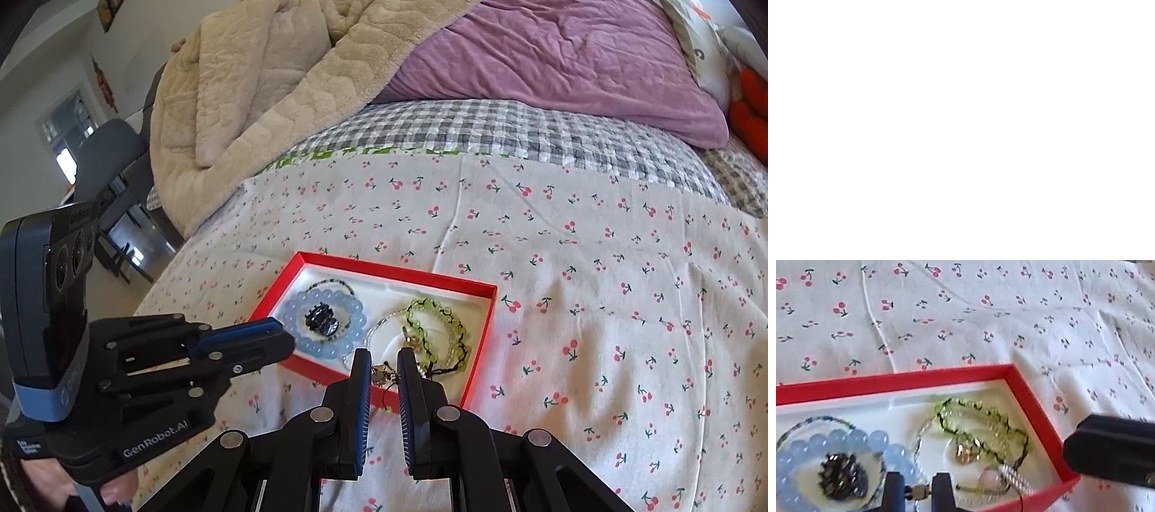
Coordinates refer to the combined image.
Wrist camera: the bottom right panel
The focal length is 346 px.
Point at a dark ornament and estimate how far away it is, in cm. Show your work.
Position in the image: (840, 477)
Opposite edges: (818, 477), (867, 477)
Span in the image = 867 - 818 = 49 px
Real span ≈ 2.4 cm
Depth = focal length · real span / span in the image = 346 · 2.4 / 49 = 16.9 cm
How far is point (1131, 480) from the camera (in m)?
0.103
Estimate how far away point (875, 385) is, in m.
0.197
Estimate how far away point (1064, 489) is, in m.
0.176
